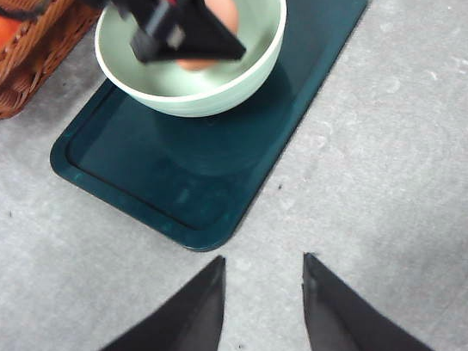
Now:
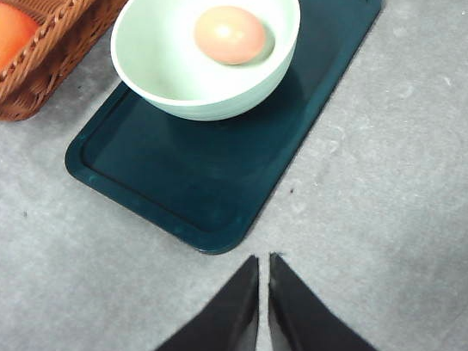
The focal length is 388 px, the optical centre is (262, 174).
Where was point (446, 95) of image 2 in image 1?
[433, 89]
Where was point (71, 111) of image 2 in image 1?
[56, 109]
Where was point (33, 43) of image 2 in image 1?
[15, 40]
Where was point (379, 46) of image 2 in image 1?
[366, 42]
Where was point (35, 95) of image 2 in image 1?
[19, 92]
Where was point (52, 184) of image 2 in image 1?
[36, 183]
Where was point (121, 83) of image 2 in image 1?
[106, 80]
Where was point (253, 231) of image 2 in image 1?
[241, 228]
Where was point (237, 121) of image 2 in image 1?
[224, 118]
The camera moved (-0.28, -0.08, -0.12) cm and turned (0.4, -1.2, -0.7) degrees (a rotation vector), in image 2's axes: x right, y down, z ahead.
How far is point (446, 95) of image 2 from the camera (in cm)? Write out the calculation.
In image 1: (433, 89)
Lens distortion: small
Without the rotation = (433, 89) rotated by (-0.4, 1.2, 0.7) degrees = (444, 93)
Parallax in x = 444 - 446 = -2 px, too small to triangulate
Depth ~ 29.1 cm
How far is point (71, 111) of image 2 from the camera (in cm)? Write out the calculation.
In image 1: (56, 109)
Lens distortion: small
Without the rotation = (56, 109) rotated by (-0.4, 1.2, 0.7) degrees = (67, 110)
Parallax in x = 67 - 71 = -4 px, too small to triangulate
Depth ~ 33.7 cm
